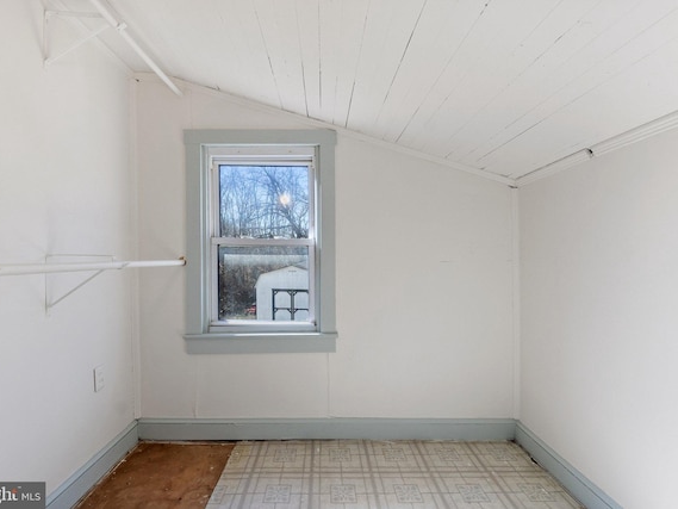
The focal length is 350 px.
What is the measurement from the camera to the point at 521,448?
206 cm

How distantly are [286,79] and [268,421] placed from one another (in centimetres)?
196

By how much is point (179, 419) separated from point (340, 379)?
1.02 m

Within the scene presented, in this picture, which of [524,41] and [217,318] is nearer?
[524,41]

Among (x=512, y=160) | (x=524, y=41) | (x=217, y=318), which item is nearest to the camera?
(x=524, y=41)

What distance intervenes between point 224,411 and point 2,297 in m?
1.32

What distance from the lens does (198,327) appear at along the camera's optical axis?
215 centimetres

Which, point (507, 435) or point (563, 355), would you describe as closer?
point (563, 355)

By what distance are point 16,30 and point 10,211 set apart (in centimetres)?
69

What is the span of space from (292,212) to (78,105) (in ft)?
3.94

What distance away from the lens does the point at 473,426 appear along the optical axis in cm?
215

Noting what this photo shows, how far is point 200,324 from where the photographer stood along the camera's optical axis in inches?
84.9

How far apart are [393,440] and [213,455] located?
106 centimetres

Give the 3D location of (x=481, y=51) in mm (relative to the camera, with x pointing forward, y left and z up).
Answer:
(1130, -468, 662)

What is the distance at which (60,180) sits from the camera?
5.11ft

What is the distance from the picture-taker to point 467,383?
2.17 m

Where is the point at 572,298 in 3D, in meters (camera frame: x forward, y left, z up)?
(1.67, -1.14, -0.21)

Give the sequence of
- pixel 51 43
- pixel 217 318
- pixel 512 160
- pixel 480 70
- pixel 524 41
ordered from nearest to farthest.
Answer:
pixel 524 41 → pixel 480 70 → pixel 51 43 → pixel 512 160 → pixel 217 318

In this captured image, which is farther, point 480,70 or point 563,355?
point 563,355

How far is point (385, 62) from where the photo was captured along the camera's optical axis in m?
1.35

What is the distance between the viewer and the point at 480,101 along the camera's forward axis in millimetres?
1426

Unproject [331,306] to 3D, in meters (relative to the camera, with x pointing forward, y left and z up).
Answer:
(2.17, 0.04, -0.33)

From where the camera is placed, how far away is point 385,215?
2.17 m
